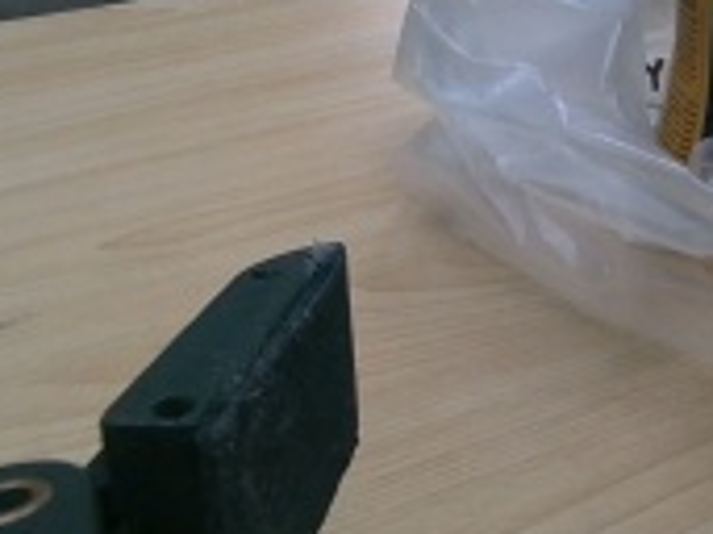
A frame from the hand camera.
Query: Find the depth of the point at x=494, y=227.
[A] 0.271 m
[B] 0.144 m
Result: A
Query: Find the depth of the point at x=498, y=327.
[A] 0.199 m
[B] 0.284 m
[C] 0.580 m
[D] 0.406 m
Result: B
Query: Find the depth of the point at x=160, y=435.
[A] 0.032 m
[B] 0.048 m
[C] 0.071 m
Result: C
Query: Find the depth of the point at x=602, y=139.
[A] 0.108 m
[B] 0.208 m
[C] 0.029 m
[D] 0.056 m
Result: B
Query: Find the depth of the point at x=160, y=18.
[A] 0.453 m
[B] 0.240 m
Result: A
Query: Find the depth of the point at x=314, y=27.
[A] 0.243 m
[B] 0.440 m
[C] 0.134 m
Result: B
